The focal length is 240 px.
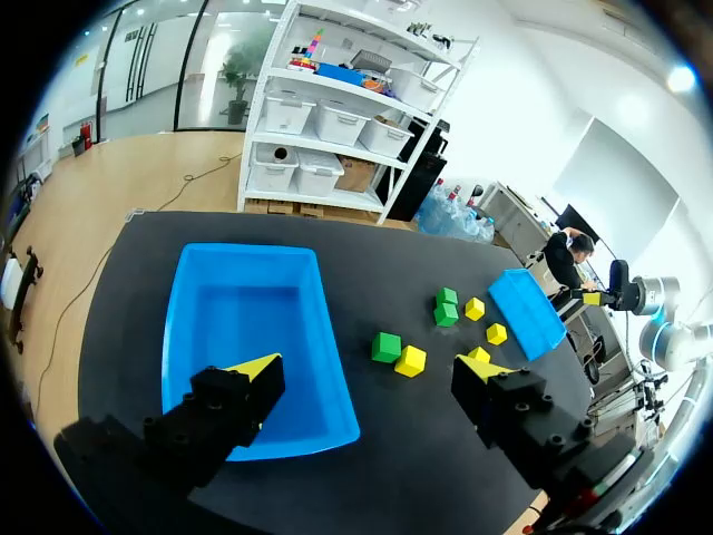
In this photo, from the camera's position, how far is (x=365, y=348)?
0.309 meters

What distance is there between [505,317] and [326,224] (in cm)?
46.0

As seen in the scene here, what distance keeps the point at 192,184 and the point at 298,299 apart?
5.727 ft

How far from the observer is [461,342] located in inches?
15.23

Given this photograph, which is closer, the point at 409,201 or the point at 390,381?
the point at 390,381

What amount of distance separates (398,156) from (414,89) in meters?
0.530

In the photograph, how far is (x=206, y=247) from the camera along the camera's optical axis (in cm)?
22.6

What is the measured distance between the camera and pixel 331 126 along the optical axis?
120.0 centimetres

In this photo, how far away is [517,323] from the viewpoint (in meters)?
0.458

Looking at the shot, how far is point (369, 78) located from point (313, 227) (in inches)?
52.80

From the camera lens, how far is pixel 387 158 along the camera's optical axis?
145.2cm

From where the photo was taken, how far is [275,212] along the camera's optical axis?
1461mm

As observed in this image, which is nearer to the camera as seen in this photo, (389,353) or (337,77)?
(389,353)

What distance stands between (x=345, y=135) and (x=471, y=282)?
120.8 centimetres

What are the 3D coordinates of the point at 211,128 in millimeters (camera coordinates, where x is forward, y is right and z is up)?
(1931, -1857, 1708)

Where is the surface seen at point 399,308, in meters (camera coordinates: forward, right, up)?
(0.383, 0.053, -0.059)

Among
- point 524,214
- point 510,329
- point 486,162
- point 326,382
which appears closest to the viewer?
point 326,382

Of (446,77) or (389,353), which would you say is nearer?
(389,353)

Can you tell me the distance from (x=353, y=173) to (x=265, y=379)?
173.7cm

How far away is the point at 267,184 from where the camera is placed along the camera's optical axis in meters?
1.344

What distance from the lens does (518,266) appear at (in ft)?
2.505

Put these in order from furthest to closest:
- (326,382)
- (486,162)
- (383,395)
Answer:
(486,162)
(383,395)
(326,382)

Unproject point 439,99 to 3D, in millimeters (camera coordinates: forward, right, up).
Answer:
(1404, 562, 1347)
